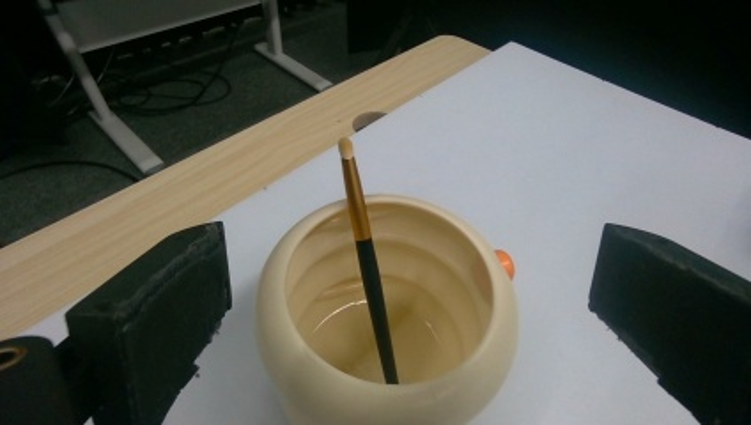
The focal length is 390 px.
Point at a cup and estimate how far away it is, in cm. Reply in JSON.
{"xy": [449, 296], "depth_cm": 19.8}
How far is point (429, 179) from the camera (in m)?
0.329
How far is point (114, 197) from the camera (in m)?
0.323
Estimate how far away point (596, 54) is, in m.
0.595
